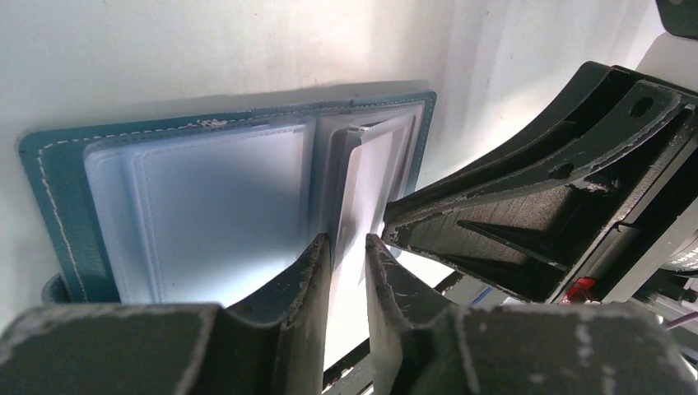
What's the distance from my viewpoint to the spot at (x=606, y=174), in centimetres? About 14 centimetres.
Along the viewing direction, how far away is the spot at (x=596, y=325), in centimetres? About 3 centimetres.
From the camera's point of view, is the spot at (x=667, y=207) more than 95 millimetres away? Yes.
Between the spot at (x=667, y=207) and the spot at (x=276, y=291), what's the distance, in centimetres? About 15 centimetres.
